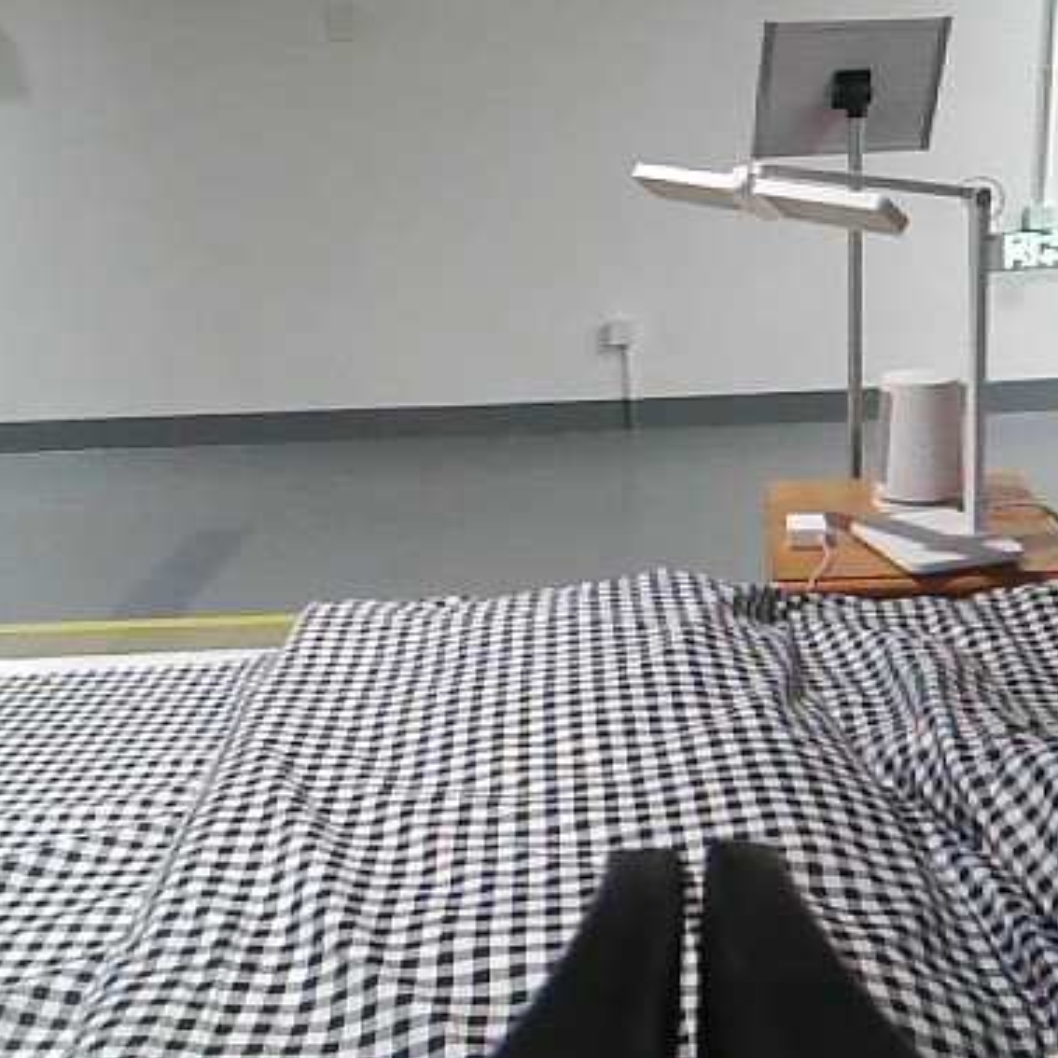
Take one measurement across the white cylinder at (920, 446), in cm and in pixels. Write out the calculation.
Physical size ≈ 18.6 cm
Opposite edges: (919, 505), (923, 371)
Size in pixels = sqrt((923 - 919)^2 + (505 - 371)^2) = 134 px
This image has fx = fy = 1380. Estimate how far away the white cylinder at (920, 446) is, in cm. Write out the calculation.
Distance from the camera = focal length * physical size / size in pixels = 1380 * 18.6 / 134 = 191.6 cm
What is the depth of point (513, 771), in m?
1.05
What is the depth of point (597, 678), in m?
1.19
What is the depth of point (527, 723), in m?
1.13
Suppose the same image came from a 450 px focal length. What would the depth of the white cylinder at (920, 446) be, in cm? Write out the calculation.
Distance from the camera = focal length * physical size / size in pixels = 450 * 18.6 / 134 = 62.5 cm
